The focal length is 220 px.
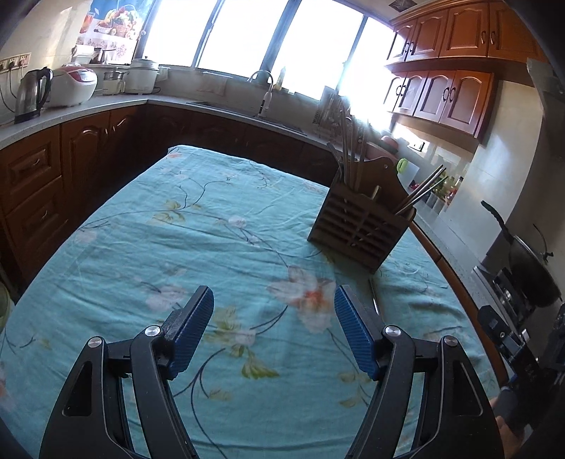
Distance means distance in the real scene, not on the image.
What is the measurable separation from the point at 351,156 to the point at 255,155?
1.067 metres

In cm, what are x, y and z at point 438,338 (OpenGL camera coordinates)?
(28.4, -18.2, -25.7)

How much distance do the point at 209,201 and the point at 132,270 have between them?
0.197m

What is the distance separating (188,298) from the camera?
20.5 centimetres

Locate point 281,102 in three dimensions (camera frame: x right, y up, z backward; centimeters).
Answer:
(7.5, 103.0, -152.7)

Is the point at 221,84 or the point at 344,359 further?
the point at 221,84

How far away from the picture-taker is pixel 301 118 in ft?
5.201

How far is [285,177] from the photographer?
0.586 metres

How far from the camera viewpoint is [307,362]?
0.188 meters

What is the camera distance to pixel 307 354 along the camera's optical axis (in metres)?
0.196

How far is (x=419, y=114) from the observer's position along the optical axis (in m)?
1.021

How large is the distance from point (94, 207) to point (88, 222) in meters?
0.994

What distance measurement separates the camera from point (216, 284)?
0.771 ft

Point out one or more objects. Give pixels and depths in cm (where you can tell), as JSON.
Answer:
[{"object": "kettle", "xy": [32, 95]}, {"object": "slatted wooden utensil holder", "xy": [360, 226], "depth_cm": 33.1}, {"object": "black wok", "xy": [529, 268]}, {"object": "teal floral tablecloth", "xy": [177, 230], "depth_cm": 28.2}]

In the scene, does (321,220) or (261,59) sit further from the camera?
(261,59)

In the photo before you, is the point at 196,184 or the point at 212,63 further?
the point at 212,63

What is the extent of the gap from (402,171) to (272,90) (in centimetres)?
114.9

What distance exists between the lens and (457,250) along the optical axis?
52.8cm
